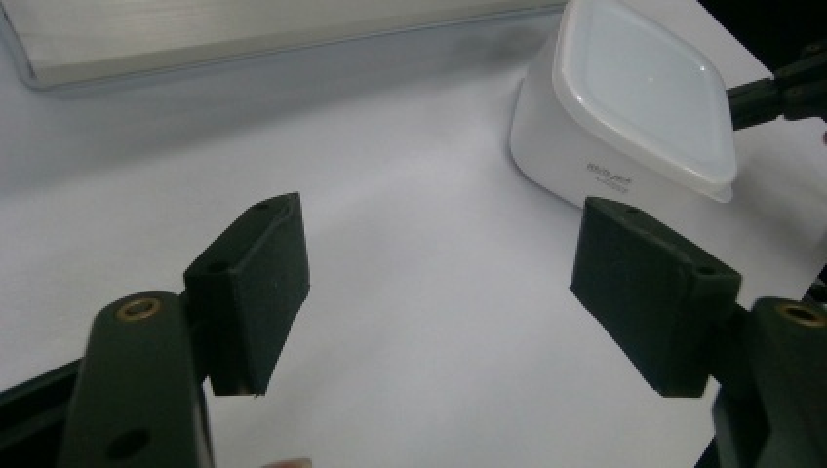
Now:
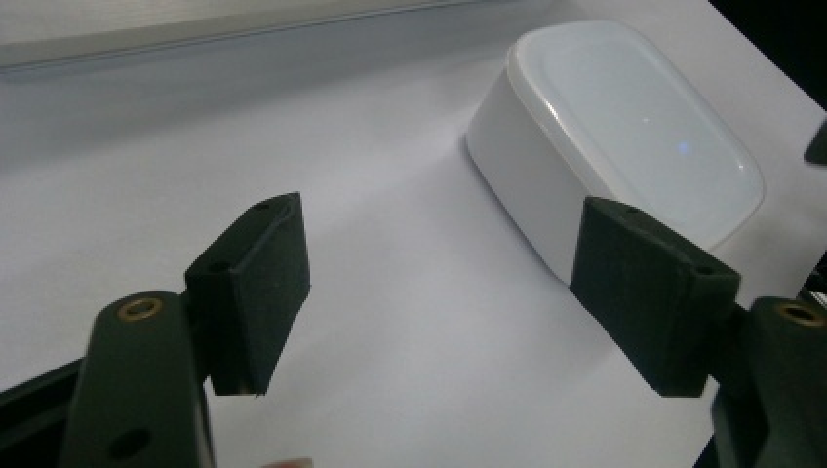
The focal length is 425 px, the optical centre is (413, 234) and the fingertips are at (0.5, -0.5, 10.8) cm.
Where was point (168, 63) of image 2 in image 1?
[205, 79]
